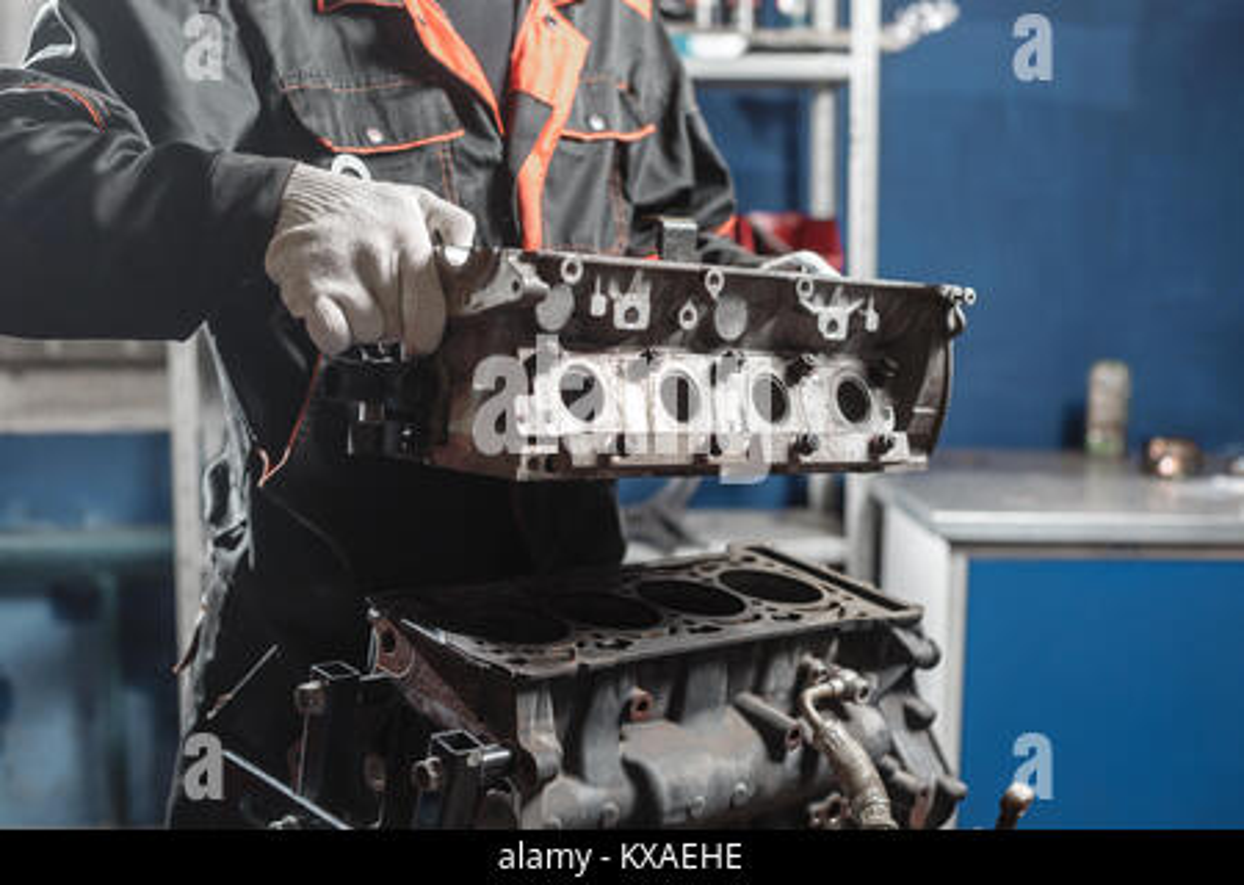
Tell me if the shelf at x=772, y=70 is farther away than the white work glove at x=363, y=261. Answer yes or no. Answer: Yes
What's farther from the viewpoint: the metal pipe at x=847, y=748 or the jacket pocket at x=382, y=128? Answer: jacket pocket
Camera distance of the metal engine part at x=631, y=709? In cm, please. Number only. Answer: 106.5
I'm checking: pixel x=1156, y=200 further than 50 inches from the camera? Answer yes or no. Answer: Yes
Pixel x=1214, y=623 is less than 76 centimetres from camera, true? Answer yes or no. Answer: No
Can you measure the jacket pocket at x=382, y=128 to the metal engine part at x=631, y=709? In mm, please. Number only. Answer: 507
